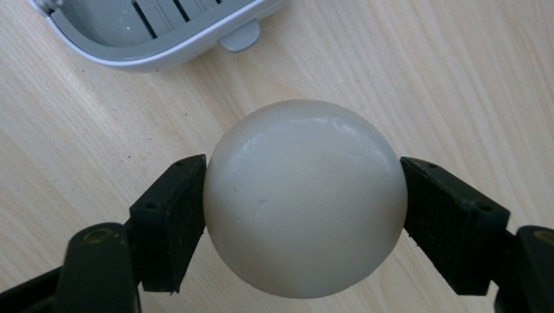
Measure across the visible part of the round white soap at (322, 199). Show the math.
Actual size ≈ 5.8 cm
Edge pixels: (204, 199), (405, 199)
Size in the image = 405 − 204 = 201 px
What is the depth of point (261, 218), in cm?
7.7
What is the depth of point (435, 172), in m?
0.083
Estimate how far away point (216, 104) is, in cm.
17.4
